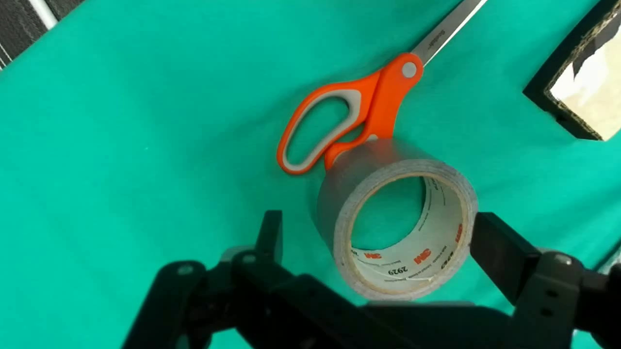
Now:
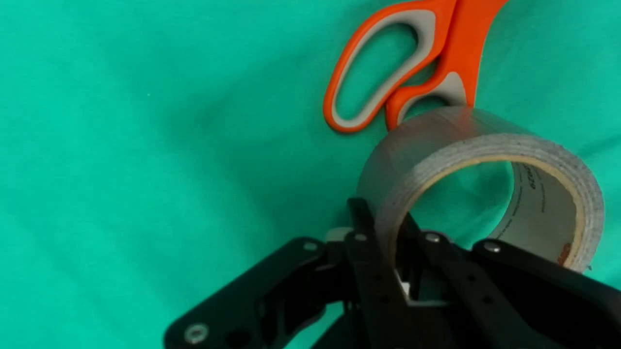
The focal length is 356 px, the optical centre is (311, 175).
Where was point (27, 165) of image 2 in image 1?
[49, 201]
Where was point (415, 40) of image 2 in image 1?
[347, 108]
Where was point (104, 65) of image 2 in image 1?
[112, 126]
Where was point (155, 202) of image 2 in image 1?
[149, 229]
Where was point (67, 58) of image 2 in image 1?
[84, 121]
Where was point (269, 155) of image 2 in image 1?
[239, 191]
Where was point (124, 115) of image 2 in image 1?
[127, 163]
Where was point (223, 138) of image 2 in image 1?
[204, 179]
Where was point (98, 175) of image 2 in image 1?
[104, 208]
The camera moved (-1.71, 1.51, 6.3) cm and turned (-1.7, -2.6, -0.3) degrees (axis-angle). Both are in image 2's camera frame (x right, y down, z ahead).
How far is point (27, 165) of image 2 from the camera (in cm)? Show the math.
Same point in image 1: (49, 201)
Lens distortion: small
Corrected for the turn = (49, 201) rotated by (1.7, 2.6, 0.3) degrees = (73, 188)
Shift in x = 73 - 27 = 46 px
Pixels from centre = 73 - 311 = -238 px
Depth = (focal length * move right - pixels from centre * move ahead) / shift = (356 * (-1.71) - (-238) * 6.3) / 46 = (-608.76 - (-1499.4)) / 46 = 890.64 / 46 = 19.4 cm
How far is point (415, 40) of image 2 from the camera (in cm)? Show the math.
Same point in image 1: (347, 108)
Lens distortion: small
Corrected for the turn = (347, 108) rotated by (1.7, 2.6, 0.3) degrees = (364, 97)
Shift in y = 97 - 40 = 57 px
Pixels from centre = 97 - 175 = -78 px
Depth = (focal length * move down - pixels from centre * move ahead) / shift = (356 * 1.51 - (-78) * 6.3) / 57 = (537.56 - (-491.4)) / 57 = 1028.96 / 57 = 18.1 cm
